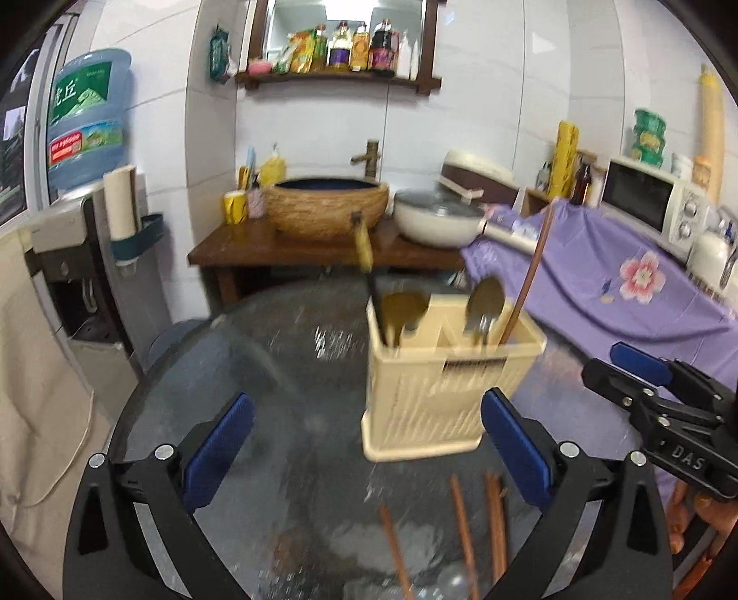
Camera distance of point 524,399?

34.7 centimetres

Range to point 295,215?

70.6 centimetres

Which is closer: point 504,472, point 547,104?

point 504,472

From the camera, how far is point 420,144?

98.4 centimetres

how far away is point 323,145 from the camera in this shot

95.7 centimetres

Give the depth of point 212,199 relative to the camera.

80.2 centimetres

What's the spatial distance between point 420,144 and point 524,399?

101.8 centimetres

